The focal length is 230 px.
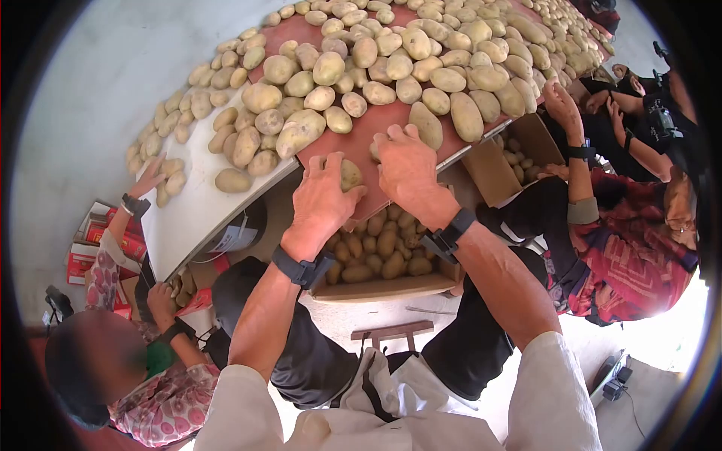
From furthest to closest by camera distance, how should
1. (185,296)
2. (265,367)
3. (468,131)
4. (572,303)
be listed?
(185,296), (572,303), (468,131), (265,367)

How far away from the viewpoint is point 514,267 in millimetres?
238

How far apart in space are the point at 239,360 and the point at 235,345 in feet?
0.08

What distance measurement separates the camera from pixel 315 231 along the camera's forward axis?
0.985ft

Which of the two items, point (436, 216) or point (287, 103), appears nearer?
point (436, 216)

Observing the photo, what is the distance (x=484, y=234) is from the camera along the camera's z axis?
0.26m

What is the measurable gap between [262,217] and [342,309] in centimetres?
46.3

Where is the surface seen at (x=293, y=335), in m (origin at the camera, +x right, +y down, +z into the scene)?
(-0.122, 0.193, 0.372)

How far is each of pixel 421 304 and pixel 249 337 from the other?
65.1 cm

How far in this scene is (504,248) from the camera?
25.3 cm

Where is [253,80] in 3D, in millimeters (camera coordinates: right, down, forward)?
(-303, -415, 497)

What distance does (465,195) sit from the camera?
80.4 centimetres

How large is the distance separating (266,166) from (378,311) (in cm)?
62.5

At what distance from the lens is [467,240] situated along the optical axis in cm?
26.4

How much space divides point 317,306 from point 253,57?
86.4 cm

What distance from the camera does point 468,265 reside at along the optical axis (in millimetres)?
274

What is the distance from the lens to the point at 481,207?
0.77 metres

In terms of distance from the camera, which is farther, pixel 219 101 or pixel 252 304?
pixel 219 101

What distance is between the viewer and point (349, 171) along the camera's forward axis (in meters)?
0.38

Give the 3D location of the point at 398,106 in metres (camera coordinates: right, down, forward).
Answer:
(0.078, -0.260, 0.442)

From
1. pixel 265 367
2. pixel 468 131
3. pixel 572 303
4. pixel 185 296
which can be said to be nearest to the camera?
pixel 265 367

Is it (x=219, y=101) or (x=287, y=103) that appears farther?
(x=219, y=101)

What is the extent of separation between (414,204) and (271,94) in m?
0.35
